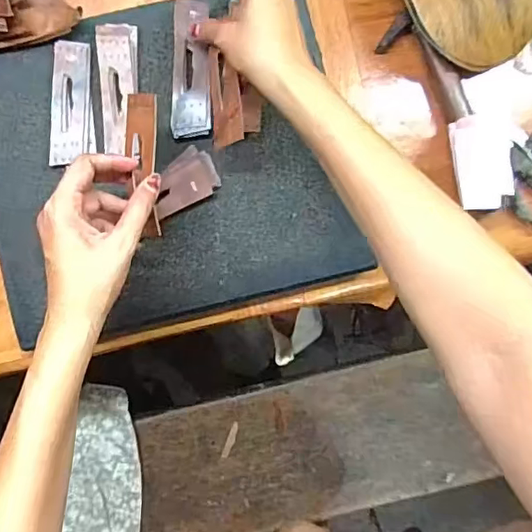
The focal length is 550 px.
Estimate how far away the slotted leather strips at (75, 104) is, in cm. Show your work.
Opposite edges: (73, 41), (68, 165)
True size ≈ 11.5 cm
Size in pixels = √((73 − 68)² + (165 − 41)²) = 124 px
Depth = focal length × true size / size in pixels = 550 × 11.5 / 124 = 51.0 cm
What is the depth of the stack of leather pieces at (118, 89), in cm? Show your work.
Opposite edges: (116, 24), (118, 154)
True size ≈ 12.0 cm
Size in pixels = √((118 − 116)² + (154 − 24)²) = 130 px
Depth = focal length × true size / size in pixels = 550 × 12.0 / 130 = 50.8 cm
